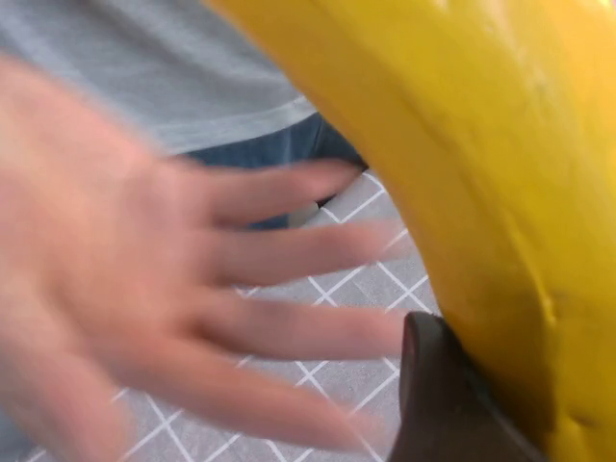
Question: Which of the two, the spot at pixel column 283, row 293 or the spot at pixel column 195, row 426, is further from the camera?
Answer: The more distant is the spot at pixel column 283, row 293.

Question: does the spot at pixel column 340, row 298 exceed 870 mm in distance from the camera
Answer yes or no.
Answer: no

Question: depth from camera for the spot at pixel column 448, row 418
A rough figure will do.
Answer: Approximately 75 mm.

